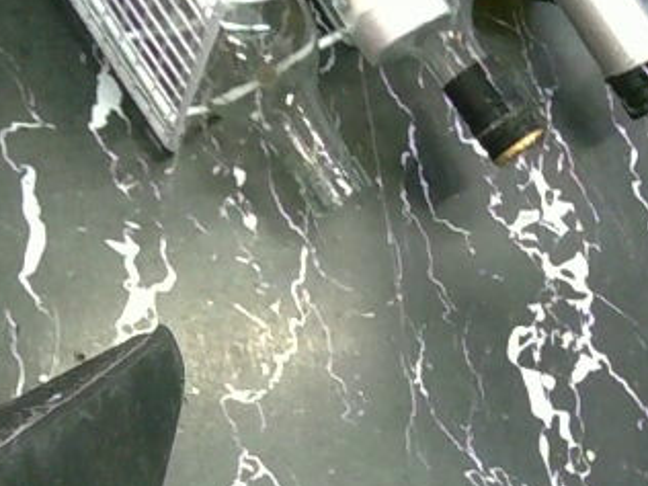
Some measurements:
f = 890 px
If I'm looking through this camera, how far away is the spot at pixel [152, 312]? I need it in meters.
about 0.401m
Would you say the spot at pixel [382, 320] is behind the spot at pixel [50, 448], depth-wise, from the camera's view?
yes
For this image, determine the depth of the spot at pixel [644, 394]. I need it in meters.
about 0.455m
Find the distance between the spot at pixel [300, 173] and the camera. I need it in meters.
about 0.393m
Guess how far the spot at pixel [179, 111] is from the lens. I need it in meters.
about 0.375m
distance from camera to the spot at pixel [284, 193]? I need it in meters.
about 0.431m
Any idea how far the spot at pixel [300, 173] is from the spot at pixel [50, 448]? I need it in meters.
about 0.292m
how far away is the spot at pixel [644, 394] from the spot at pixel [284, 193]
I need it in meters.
about 0.217m
